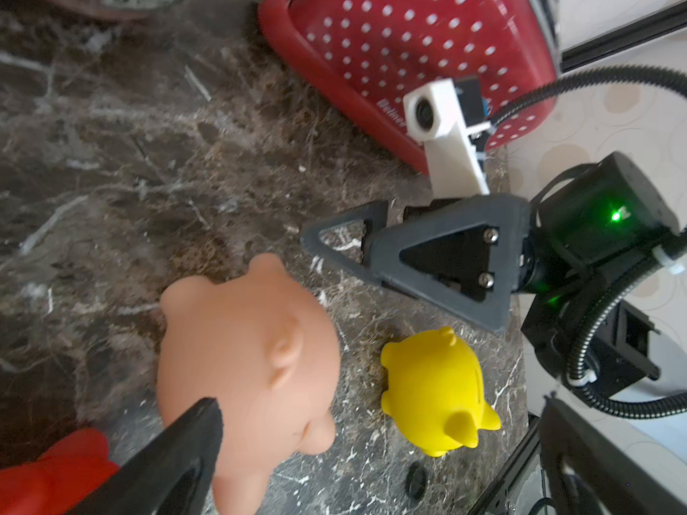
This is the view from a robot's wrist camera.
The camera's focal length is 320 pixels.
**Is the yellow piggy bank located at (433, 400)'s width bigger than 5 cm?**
yes

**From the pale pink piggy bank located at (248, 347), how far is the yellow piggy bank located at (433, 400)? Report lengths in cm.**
22.1 cm

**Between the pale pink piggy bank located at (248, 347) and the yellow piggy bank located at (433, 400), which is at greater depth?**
the yellow piggy bank

